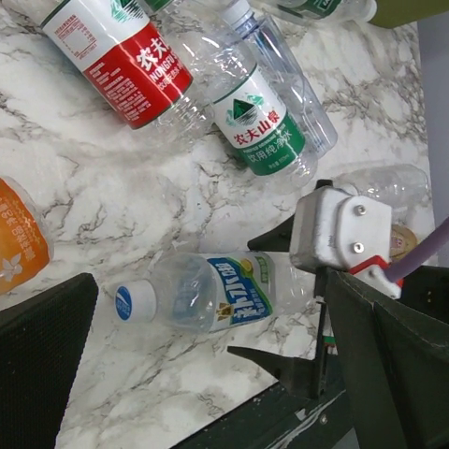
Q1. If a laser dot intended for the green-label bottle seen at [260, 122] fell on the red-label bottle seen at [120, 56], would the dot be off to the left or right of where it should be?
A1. left

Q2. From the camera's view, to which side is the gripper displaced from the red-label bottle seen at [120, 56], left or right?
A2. right

